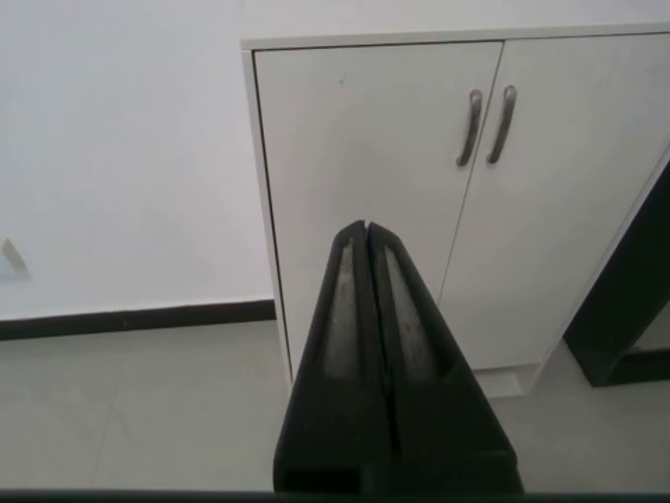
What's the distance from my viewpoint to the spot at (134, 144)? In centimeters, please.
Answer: 78 cm
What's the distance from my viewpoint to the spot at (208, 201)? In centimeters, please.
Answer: 88 cm
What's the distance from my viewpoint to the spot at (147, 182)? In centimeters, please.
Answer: 84 cm
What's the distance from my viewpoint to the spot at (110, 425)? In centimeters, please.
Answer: 96 cm
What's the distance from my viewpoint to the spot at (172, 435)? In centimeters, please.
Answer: 94 cm
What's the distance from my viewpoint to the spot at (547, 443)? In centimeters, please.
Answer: 96 cm
